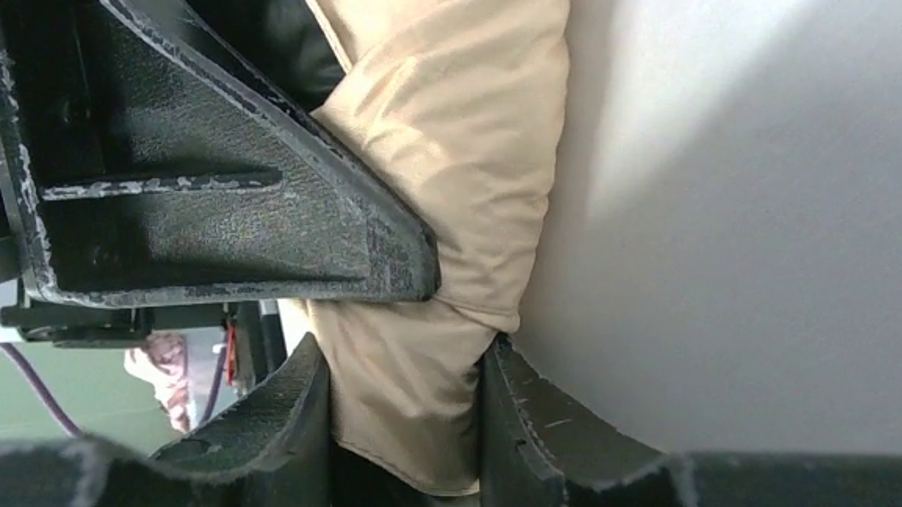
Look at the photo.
Q1. If we only count the gripper's forward direction, how far is the tan canopy at (443, 116) from the fingertips? In m, please.
A1. 0.011

Q2. Would the tool's pointing direction hit within 0.04 m of the tan canopy at (443, 116)?
A2. no

